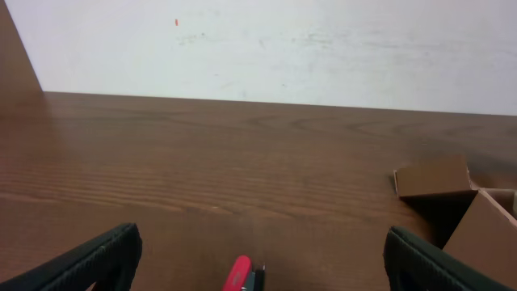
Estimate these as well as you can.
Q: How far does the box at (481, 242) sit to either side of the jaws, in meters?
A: Right by 0.181 meters.
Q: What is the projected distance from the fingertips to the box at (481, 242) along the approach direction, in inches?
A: About 3.4 inches.
